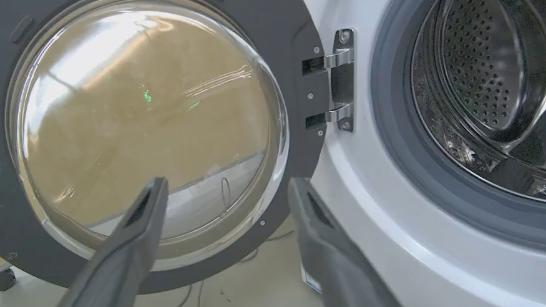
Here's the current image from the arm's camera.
The range offset of point (403,228) beyond point (107,54) is 0.190 meters.
The estimated depth of point (377,165) from the camera is 0.466 meters.
The camera is separated from point (540,8) by 0.580 meters.
Comparing how far point (352,166) and point (105,5) are from the camera, the farther is point (352,166).
The distance from the camera to point (199,36) is 0.309 meters.
In the real scene, point (105,5) and point (199,36) are separated by 0.095 meters, point to point.
